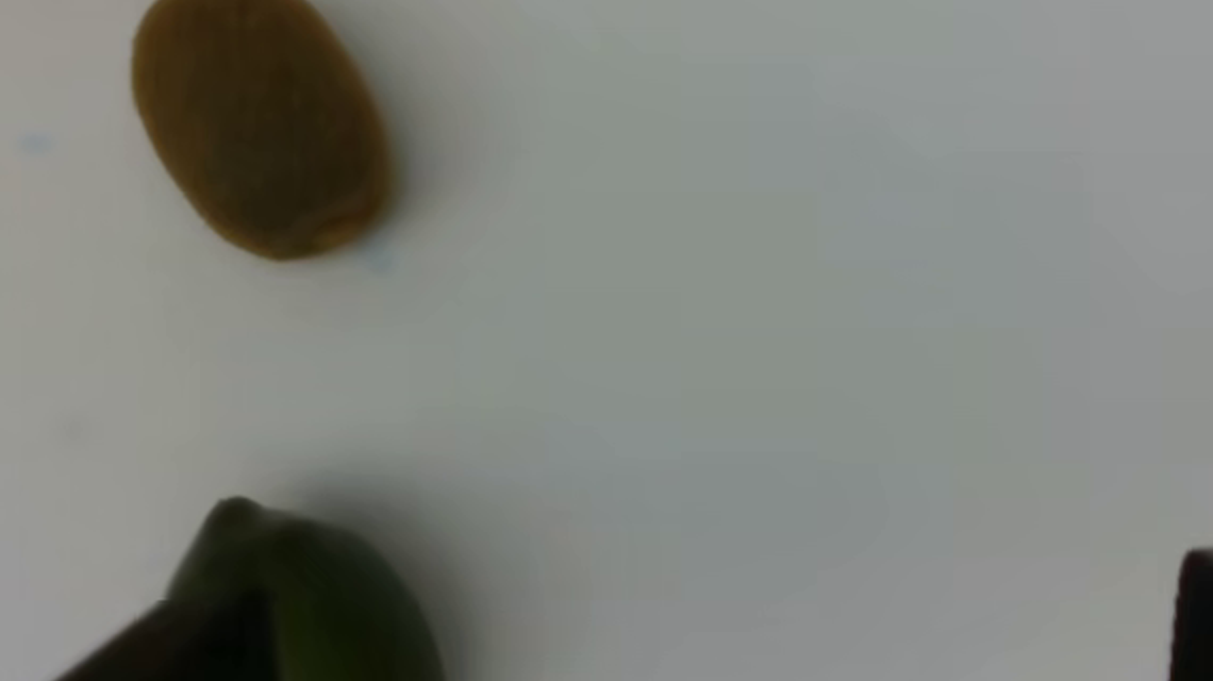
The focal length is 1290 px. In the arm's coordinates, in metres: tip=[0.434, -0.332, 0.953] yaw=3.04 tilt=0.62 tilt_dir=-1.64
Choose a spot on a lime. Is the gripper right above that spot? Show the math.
Lime: at (343, 637)
Going straight down, the gripper lands at: (683, 605)
Error right in the picture ≈ -0.073 m
Error up in the picture ≈ -0.006 m
Picture right, in the arm's axes = (cos(yaw), sin(yaw)) = (cos(3.04), sin(3.04)) = (-0.995, 0.101)
Picture up, in the arm's axes = (-sin(yaw), cos(yaw)) = (-0.101, -0.995)
Move = error right · picture right + error up · picture up = -0.073 · (-0.995, 0.101) + (-0.006) · (-0.101, -0.995) = (0.073, -0.001) m
Target = tip + move = (0.434, -0.332) + (0.073, -0.001) = (0.507, -0.333) m
Length of the move = √(0.073² + (-0.001)²) = 0.073 m
Lined up (within 0.02 m)? 0.073 ≥ 0.02, so no
